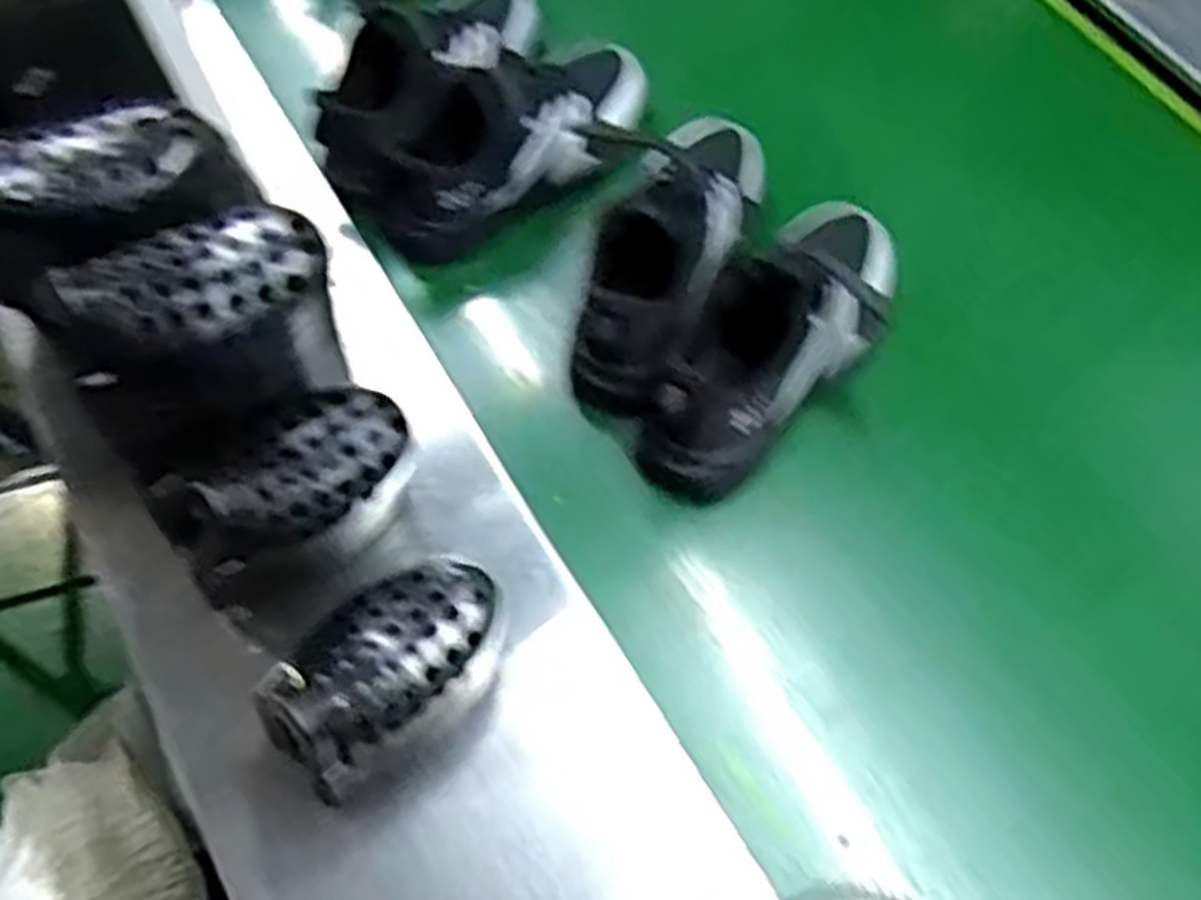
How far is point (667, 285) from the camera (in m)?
0.648
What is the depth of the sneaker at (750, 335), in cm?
66.5
